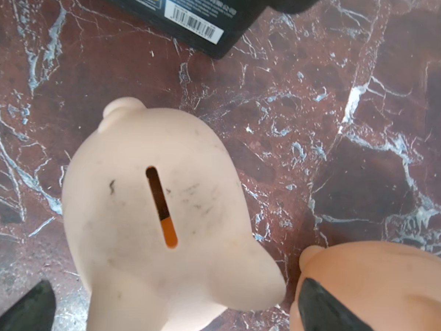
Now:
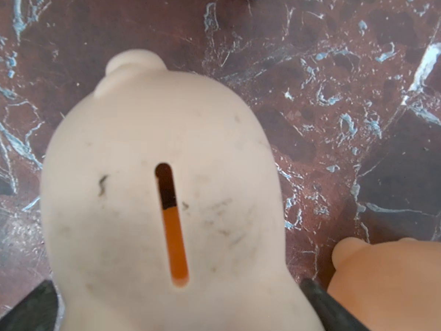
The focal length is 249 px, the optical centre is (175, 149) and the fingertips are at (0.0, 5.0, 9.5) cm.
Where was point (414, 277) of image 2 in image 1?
[354, 265]
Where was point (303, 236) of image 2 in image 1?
[273, 247]
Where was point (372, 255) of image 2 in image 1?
[326, 255]
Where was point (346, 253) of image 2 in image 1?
[308, 257]
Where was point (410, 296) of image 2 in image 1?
[350, 280]
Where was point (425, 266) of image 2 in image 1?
[361, 257]
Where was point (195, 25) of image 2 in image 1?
[172, 79]
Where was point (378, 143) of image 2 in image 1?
[324, 164]
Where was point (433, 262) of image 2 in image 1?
[367, 253]
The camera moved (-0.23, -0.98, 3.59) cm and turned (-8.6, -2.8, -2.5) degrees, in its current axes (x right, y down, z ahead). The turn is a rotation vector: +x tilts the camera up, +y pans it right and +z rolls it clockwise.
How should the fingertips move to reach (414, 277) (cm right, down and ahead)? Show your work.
In image 1: (354, 265)
Lens distortion: small
With the camera's turn undone = (354, 265) rotated by (8.6, 2.8, 2.5) degrees = (357, 233)
Shift in x = 357 − 414 = -57 px
Pixels from centre = 357 − 175 = 182 px
Depth = (focal length × move right − pixels from centre × move ahead) / shift = (249 × (-0.23) − 182 × 3.59) / (-57) = (-57.27 − 653.38) / (-57) = -710.65 / (-57) = 12.5 cm
Right of the camera ≈ 12.1 cm
Down from the camera ≈ 6.0 cm
From the fingertips = (right, down, depth) − fingertips = (12.1, 6.0, 12.5) − (0.0, 5.0, 9.5) = (12.1, 1.0, 3.0) cm
Is that point where the fingertips would close? no
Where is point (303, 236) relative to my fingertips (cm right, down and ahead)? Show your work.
In image 1: (273, 247)
Lens distortion: small
With the camera's turn undone = (273, 247) rotated by (8.6, 2.8, 2.5) degrees = (279, 212)
Shift in x = 279 − 303 = -24 px
Pixels from centre = 279 − 175 = 104 px
Depth = (focal length × move right − pixels from centre × move ahead) / shift = (249 × (-0.23) − 104 × 3.59) / (-24) = (-57.27 − 373.36) / (-24) = -430.63 / (-24) = 17.9 cm
Right of the camera ≈ 9.3 cm
Down from the camera ≈ 5.9 cm
From the fingertips = (right, down, depth) − fingertips = (9.3, 5.9, 17.9) − (0.0, 5.0, 9.5) = (9.3, 0.9, 8.4) cm
Is that point where the fingertips would close? no
